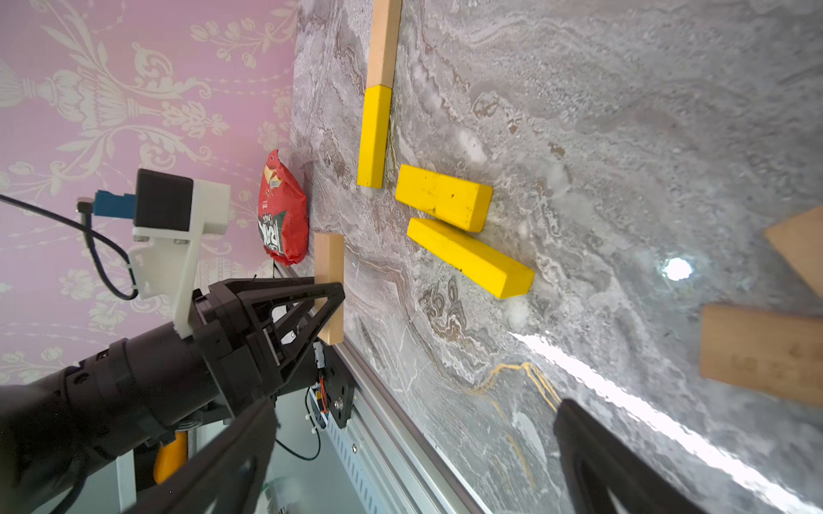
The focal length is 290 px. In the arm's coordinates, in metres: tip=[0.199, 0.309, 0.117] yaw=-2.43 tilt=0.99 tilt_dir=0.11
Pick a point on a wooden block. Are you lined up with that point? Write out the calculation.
Wooden block: at (750, 361)
Where the gripper would land if lowered vertically: (563, 354)
Error right in the image ≈ 0.068 m
Error up in the image ≈ 0.016 m, after correcting for the viewing angle (in raw pixels, the point is below the landing spot)
Image right, in the arm's axes = (cos(yaw), sin(yaw)) = (cos(-2.43), sin(-2.43)) = (-0.757, -0.653)
Image up, in the arm's axes = (-sin(yaw), cos(yaw)) = (0.653, -0.757)
Move = error right × image right + error up × image up = 0.068 × (-0.757, -0.653) + 0.016 × (0.653, -0.757) = (-0.041, -0.057) m
Target = tip + move = (0.199, 0.309) + (-0.041, -0.057) = (0.158, 0.252) m
Length of the move = √((-0.041)² + (-0.057)²) = 0.070 m
Lined up (within 0.02 m)? 0.070 ≥ 0.02, so no
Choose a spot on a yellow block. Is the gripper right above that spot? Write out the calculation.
Yellow block: at (501, 275)
Where the gripper would land if lowered vertically: (563, 354)
Error right in the image ≈ -0.019 m
Error up in the image ≈ 0.041 m
Image right, in the arm's axes = (cos(yaw), sin(yaw)) = (cos(-2.43), sin(-2.43)) = (-0.757, -0.653)
Image up, in the arm's axes = (-sin(yaw), cos(yaw)) = (0.653, -0.757)
Move = error right × image right + error up × image up = -0.019 × (-0.757, -0.653) + 0.041 × (0.653, -0.757) = (0.041, -0.019) m
Target = tip + move = (0.199, 0.309) + (0.041, -0.019) = (0.240, 0.290) m
Length of the move = √(0.041² + (-0.019)²) = 0.045 m
Lined up (within 0.02 m)? 0.045 ≥ 0.02, so no
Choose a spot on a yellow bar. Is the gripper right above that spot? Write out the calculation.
Yellow bar: at (455, 200)
Where the gripper would land if lowered vertically: (563, 354)
Error right in the image ≈ -0.063 m
Error up in the image ≈ 0.088 m
Image right, in the arm's axes = (cos(yaw), sin(yaw)) = (cos(-2.43), sin(-2.43)) = (-0.757, -0.653)
Image up, in the arm's axes = (-sin(yaw), cos(yaw)) = (0.653, -0.757)
Move = error right × image right + error up × image up = -0.063 × (-0.757, -0.653) + 0.088 × (0.653, -0.757) = (0.105, -0.025) m
Target = tip + move = (0.199, 0.309) + (0.105, -0.025) = (0.304, 0.284) m
Length of the move = √(0.105² + (-0.025)²) = 0.108 m
Lined up (within 0.02 m)? 0.108 ≥ 0.02, so no
